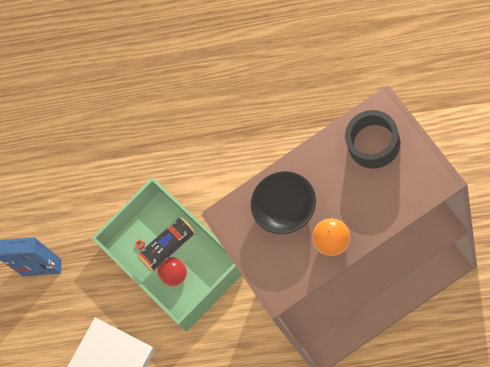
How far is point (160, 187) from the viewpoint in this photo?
2.94 metres

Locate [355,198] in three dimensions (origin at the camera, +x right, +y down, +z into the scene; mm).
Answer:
(202, 27, 2321)

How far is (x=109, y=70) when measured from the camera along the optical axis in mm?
4112

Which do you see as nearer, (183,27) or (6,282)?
(6,282)

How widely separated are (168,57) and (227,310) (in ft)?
4.60

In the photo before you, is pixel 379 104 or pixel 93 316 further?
pixel 93 316

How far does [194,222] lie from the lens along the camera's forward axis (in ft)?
9.68

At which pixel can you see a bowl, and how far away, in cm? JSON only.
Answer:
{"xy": [283, 202], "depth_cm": 234.2}

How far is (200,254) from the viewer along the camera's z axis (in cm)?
293.9

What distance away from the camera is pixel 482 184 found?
2860mm

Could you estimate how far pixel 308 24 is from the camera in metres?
4.02

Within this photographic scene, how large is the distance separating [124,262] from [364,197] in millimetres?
836

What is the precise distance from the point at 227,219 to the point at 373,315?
23.20 inches

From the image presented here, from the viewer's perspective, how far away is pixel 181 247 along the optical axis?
2.95 meters

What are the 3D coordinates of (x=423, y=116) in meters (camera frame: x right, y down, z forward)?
(0.414, -0.155, 2.942)

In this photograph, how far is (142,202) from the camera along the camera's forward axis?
298.2 centimetres

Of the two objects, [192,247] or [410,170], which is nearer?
[410,170]

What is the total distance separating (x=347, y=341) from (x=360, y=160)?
624mm
